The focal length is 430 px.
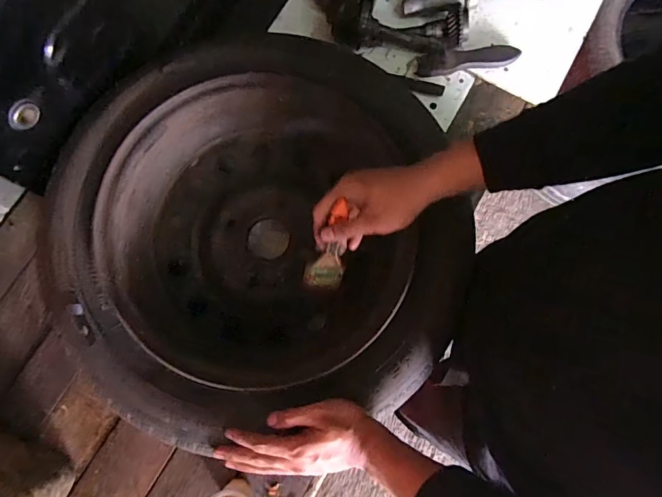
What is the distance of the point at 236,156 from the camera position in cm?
63.2

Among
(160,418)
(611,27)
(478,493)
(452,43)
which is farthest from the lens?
(611,27)

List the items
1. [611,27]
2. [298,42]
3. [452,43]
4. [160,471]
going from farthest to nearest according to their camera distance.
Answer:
[611,27]
[452,43]
[160,471]
[298,42]

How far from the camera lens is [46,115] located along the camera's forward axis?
49.3cm

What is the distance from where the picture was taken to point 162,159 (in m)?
0.551

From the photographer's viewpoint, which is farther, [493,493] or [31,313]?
[31,313]

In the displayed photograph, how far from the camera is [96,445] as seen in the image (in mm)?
625

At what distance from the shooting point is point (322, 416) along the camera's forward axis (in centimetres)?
45.1

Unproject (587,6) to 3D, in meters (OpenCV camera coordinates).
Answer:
(0.452, -0.426, 0.754)

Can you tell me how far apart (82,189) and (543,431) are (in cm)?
60.8

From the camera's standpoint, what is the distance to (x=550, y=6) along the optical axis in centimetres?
75.2

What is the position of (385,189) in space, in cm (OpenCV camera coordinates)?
(5.7, -6.1, 44.8)

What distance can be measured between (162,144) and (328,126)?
8.40 inches

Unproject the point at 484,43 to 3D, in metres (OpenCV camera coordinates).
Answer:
(0.265, -0.353, 0.739)

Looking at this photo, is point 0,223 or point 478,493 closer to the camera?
point 478,493

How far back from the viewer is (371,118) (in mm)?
541

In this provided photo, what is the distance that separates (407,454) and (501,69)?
25.36 inches

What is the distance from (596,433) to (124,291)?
0.551 metres

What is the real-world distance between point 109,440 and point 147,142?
17.17 inches

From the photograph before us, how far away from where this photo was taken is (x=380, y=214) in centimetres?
45.1

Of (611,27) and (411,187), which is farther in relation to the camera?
(611,27)

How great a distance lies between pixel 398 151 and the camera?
1.807 ft

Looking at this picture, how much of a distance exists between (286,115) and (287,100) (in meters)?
0.020
